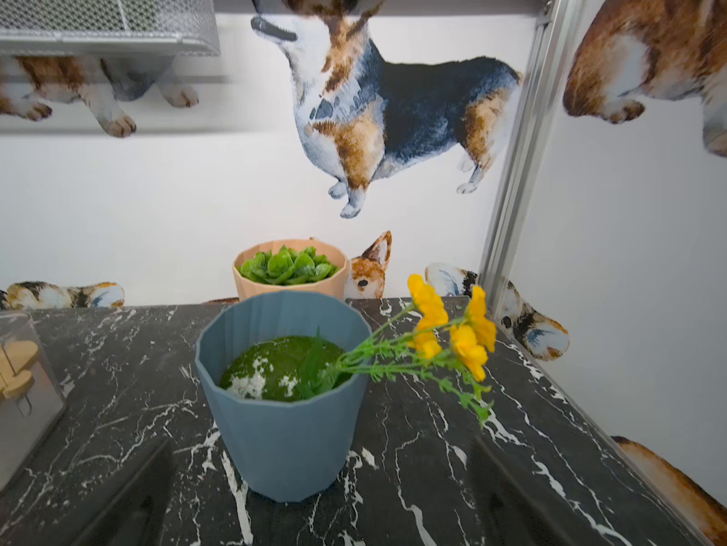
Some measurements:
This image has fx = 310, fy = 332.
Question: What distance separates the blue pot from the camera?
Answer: 18.0 cm

